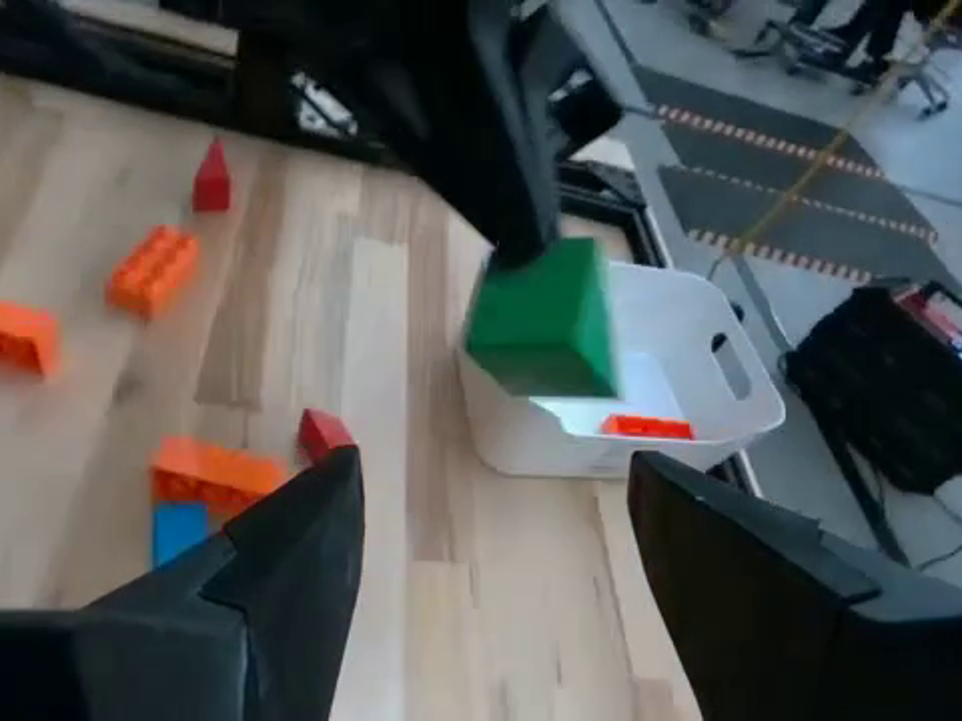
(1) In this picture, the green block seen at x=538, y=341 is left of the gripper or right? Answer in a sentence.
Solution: To bring the tool in line with the green block seen at x=538, y=341, nudge it right.
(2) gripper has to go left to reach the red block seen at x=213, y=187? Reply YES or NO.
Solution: YES
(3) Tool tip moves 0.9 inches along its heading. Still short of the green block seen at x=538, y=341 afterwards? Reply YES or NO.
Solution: YES
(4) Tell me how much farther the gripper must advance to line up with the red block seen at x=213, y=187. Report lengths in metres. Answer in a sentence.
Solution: Depth-wise, along the approach, the red block seen at x=213, y=187 lies in front of the fingers by 0.407 metres.
